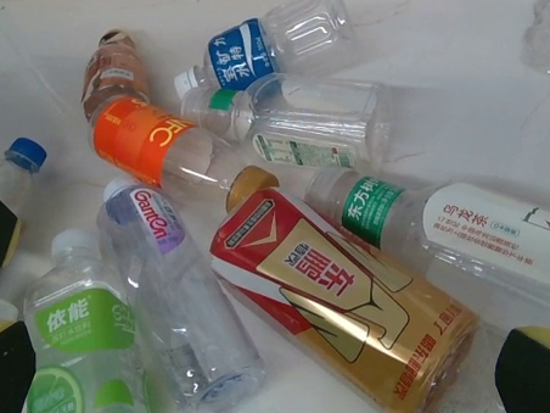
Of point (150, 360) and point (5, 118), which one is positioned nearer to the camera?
point (150, 360)

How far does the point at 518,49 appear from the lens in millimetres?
384

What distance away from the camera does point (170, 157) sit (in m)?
0.335

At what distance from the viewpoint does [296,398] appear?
276 millimetres

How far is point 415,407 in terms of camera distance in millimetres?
212

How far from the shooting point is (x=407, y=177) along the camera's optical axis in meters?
0.342

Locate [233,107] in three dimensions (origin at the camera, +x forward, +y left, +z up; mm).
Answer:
(355, 32, 74)

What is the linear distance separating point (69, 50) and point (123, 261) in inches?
14.80

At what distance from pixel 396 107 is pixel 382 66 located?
5.3 cm

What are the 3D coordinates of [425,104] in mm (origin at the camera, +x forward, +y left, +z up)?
(376, -118, 81)

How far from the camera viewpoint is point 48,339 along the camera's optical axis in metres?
0.270

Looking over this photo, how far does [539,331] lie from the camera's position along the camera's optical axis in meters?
0.089

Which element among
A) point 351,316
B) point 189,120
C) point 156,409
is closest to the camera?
point 351,316

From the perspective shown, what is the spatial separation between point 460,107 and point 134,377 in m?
0.294

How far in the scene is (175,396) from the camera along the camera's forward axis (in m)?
0.255

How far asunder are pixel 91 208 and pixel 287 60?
0.674 feet

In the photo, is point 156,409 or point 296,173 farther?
point 296,173

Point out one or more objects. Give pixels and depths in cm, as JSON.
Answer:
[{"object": "bottles", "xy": [273, 251], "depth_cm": 25.7}]
